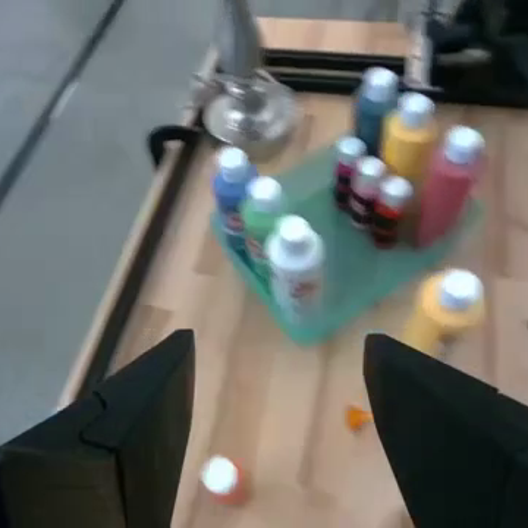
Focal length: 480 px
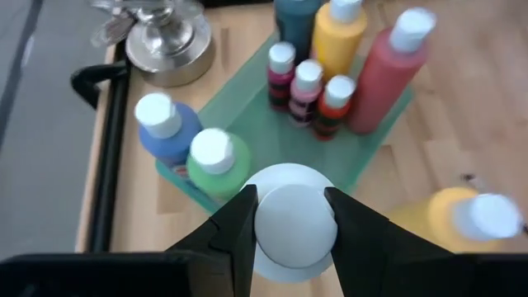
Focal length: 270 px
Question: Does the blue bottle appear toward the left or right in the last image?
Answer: left

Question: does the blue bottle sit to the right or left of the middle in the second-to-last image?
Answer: right

